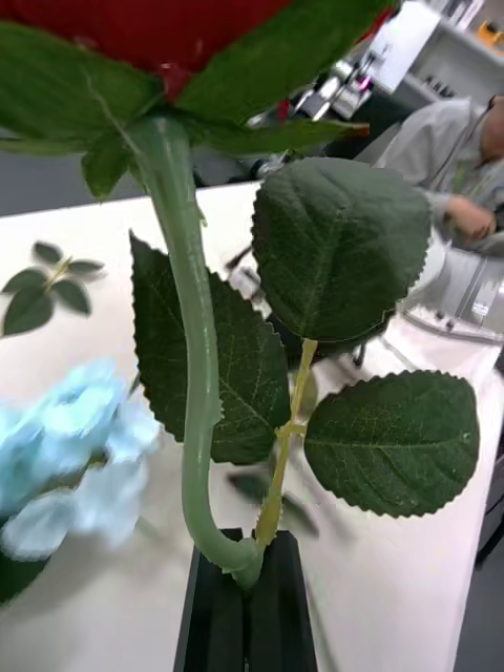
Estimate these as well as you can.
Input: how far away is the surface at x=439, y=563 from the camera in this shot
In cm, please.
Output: 48.3 centimetres.
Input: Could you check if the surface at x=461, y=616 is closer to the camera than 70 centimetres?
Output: Yes.
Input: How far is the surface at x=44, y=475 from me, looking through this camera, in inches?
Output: 11.8 inches.
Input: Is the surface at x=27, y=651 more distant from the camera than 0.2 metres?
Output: Yes.
